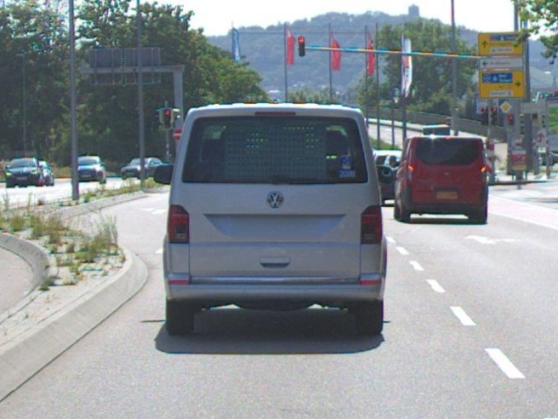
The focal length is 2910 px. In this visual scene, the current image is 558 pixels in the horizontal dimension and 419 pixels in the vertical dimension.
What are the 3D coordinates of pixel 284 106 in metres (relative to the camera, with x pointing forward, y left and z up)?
(23.46, -0.05, 0.82)

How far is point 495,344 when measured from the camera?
2371 cm

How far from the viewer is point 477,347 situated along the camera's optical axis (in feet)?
76.6

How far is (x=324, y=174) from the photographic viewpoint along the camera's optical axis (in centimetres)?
2342

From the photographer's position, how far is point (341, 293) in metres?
23.3

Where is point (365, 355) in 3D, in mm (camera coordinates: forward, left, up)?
(22253, -659, -1106)

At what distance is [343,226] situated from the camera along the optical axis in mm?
23354

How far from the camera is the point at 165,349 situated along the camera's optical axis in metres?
22.9

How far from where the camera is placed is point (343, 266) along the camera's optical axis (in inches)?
918

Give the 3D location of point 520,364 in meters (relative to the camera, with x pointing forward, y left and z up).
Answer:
(21.33, -1.77, -1.13)

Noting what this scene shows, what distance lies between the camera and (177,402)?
18161 mm

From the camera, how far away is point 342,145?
2349 centimetres
